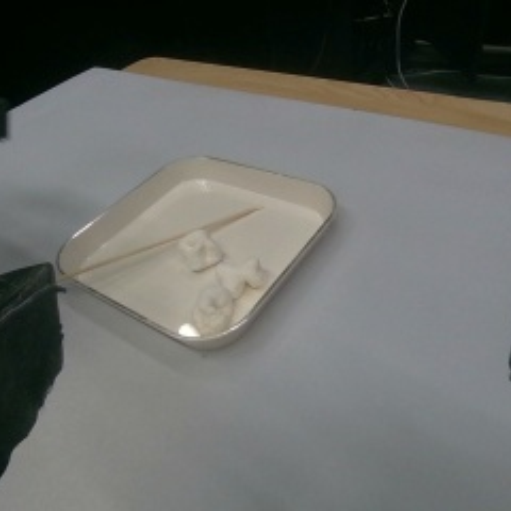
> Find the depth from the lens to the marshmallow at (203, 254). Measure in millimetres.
300 mm.
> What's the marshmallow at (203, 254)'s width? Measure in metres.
0.024 m.
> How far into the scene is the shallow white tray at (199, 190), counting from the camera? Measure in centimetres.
36.7 cm.
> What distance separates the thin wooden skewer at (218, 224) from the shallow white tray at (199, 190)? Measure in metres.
0.050 m.
